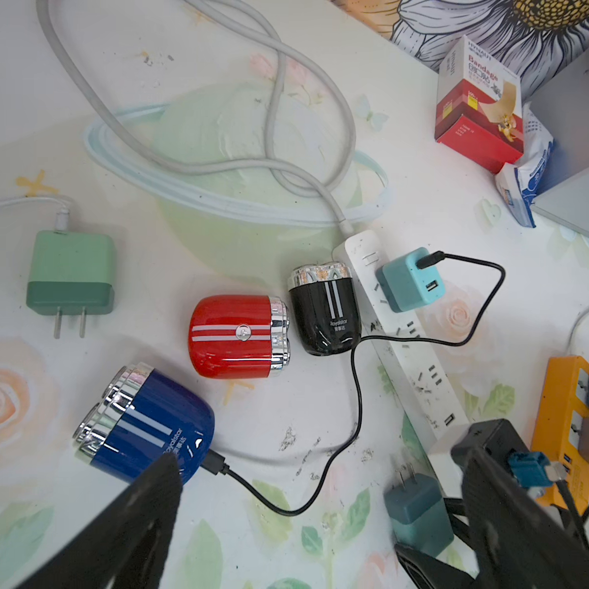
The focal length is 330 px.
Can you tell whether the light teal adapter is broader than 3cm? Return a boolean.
True

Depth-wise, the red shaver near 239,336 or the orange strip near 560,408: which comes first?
The red shaver.

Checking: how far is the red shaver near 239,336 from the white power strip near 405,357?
About 14.3cm.

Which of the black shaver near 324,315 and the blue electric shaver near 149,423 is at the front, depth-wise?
The blue electric shaver.

